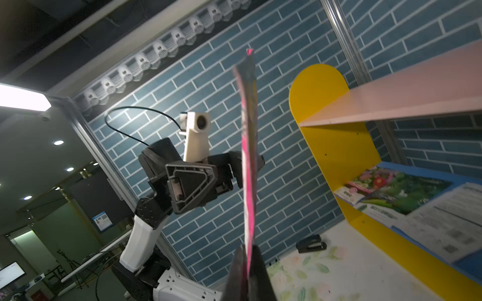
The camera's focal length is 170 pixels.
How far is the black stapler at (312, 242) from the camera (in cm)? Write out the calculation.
True span ≈ 9.8 cm
Opposite edges: (295, 246), (322, 241)
Apparent span = sqrt((322 - 295)^2 + (246 - 241)^2) = 27 px
Distance from the camera = focal length * true span / apparent span = 170 * 9.8 / 27 = 61.7 cm
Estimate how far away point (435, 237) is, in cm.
31.2
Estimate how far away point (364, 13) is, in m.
0.554
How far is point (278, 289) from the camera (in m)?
0.566
